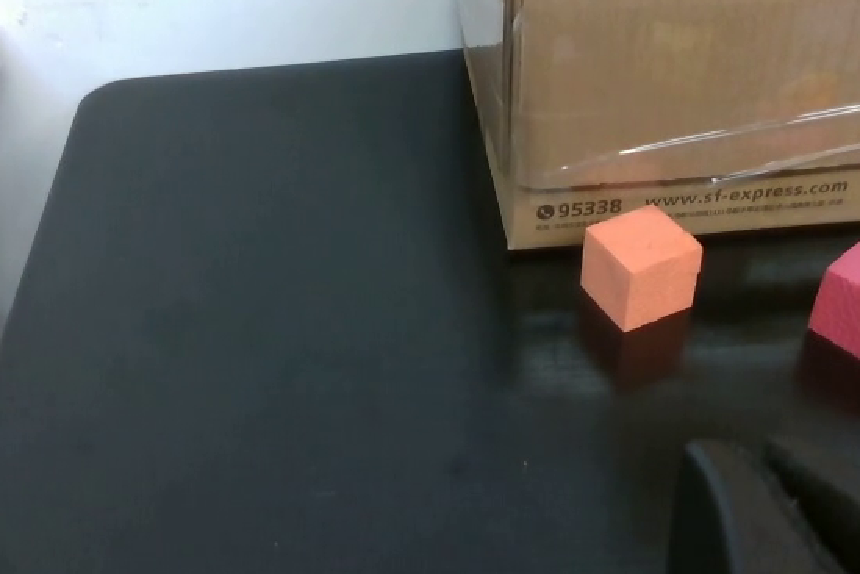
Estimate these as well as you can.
Question: Suppose you stand behind the camera facing the same way. Which shoulder, left or right, is the pink cube located at column 848, row 302 farther from? Answer in JSON.
Answer: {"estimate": "left"}

Question: From the camera's view, which side of the pink cube located at column 848, row 302 should I push, left or right, to slide it away from the orange block located at column 640, row 257? Answer in JSON.
Answer: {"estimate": "left"}

Question: Compared with panning right, does panning the camera left carry less or more chance of the orange block located at column 640, row 257 blocking the middle of the view? Answer in JSON.
Answer: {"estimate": "less"}

